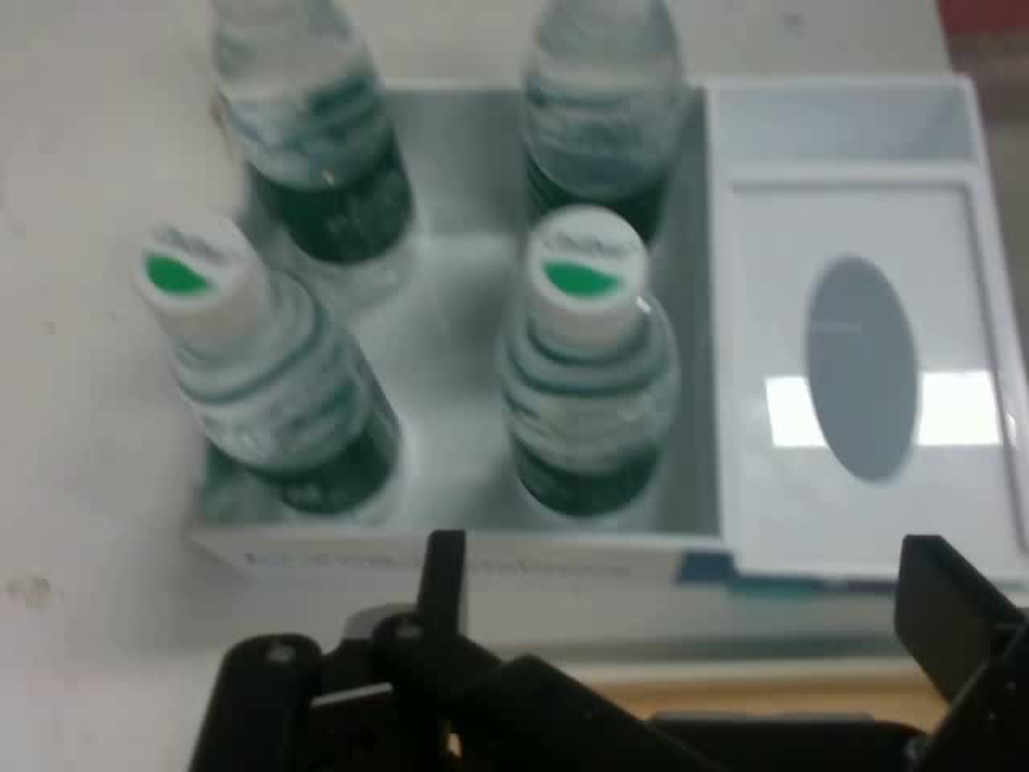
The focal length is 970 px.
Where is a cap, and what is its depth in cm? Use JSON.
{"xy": [587, 272], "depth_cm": 24.9}
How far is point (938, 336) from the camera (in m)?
0.372
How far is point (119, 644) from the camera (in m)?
0.414
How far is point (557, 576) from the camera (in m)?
0.392
